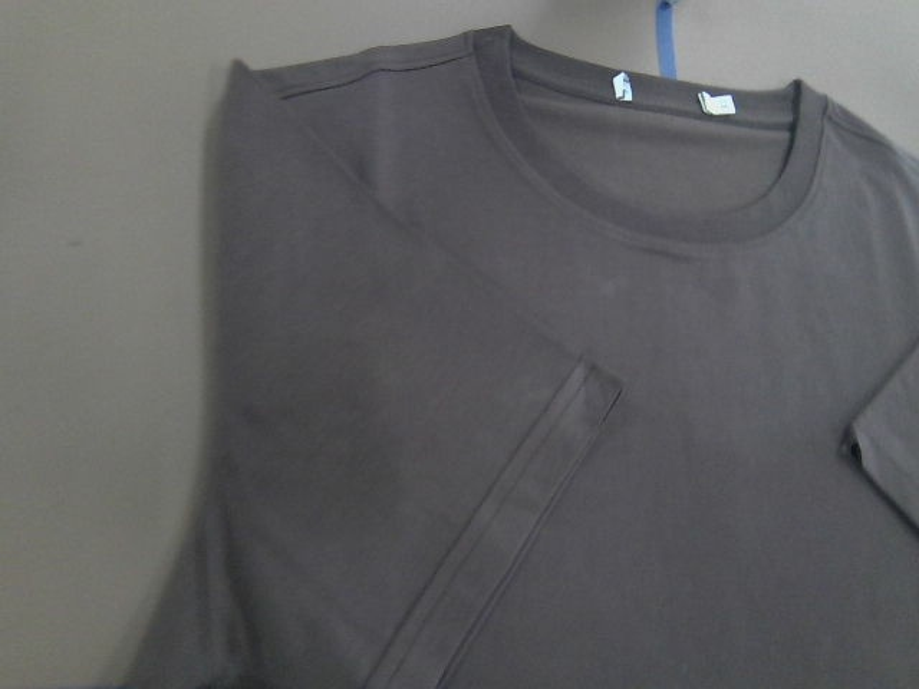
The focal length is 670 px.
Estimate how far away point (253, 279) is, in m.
0.270
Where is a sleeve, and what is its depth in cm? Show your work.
Pixel: (407, 422)
Opposite edges: (216, 379), (593, 442)
Apparent size = sqrt((593 - 216)^2 + (442 - 379)^2) = 382 px
Physical size ≈ 15.4 cm
Distance from the camera = focal length * physical size / apparent size = 670 * 15.4 / 382 = 27.0 cm
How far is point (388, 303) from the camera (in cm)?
28.0
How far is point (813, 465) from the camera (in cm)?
30.3
